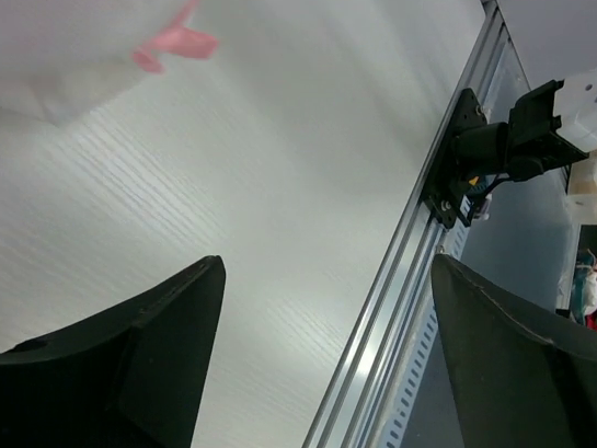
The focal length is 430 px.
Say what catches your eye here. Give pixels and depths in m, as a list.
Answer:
- bag (43, 24): 0.228 m

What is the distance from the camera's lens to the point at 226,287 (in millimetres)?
304

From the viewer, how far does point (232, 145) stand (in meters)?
0.310

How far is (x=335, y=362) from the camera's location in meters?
0.380

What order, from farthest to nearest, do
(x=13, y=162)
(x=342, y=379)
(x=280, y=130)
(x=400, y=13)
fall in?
(x=400, y=13)
(x=342, y=379)
(x=280, y=130)
(x=13, y=162)

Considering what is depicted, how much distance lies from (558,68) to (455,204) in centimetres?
41.1

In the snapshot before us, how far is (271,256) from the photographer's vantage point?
1.090 feet

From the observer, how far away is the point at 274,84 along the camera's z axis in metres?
0.337

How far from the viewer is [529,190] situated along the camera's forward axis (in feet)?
2.434

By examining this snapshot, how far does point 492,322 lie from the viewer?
0.092 meters

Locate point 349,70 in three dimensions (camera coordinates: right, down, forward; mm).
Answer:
(50, -147, 403)

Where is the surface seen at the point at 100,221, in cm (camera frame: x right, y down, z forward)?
(-11.2, -0.1, 24.7)

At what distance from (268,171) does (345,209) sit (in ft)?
0.313

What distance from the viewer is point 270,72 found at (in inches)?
13.17

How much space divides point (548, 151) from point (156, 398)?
45.8 centimetres

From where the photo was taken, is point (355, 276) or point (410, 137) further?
point (410, 137)

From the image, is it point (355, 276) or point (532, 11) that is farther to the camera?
point (532, 11)

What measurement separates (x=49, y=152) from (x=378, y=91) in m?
0.312
